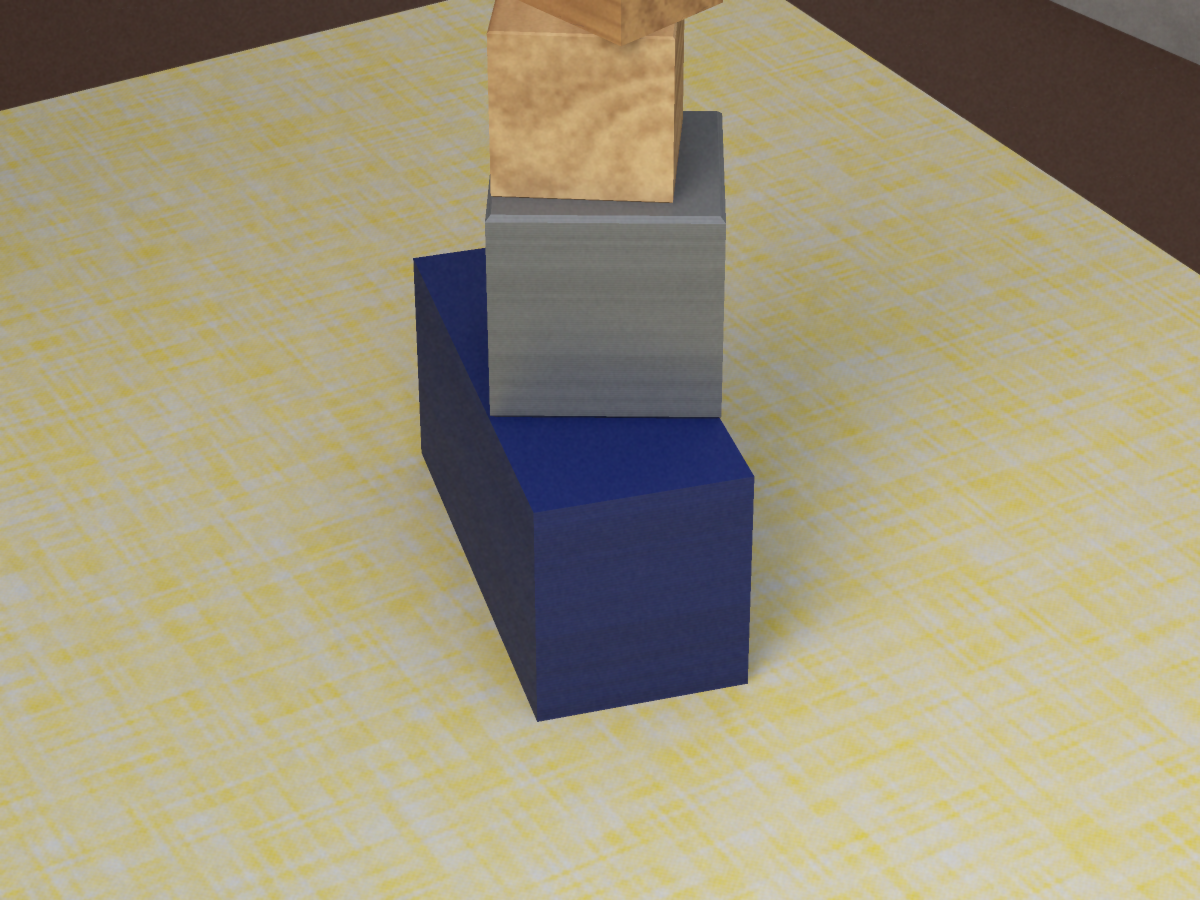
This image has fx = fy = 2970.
Question: Let me know the depth of the block near column 584, row 523.
[A] 108.8 centimetres
[B] 59.5 centimetres
[C] 32.5 centimetres
Answer: [B]

Question: What's the depth to the cube near column 581, row 109?
[A] 58.6 centimetres
[B] 279.8 centimetres
[C] 128.0 centimetres
[D] 26.8 centimetres
Answer: [A]

Question: Tell me the distance from the camera to point column 510, row 453.
[A] 203.6 centimetres
[B] 60.8 centimetres
[C] 111.2 centimetres
Answer: [B]

Question: Depth to point column 257, row 291, please.
[A] 152.5 centimetres
[B] 76.7 centimetres
Answer: [B]

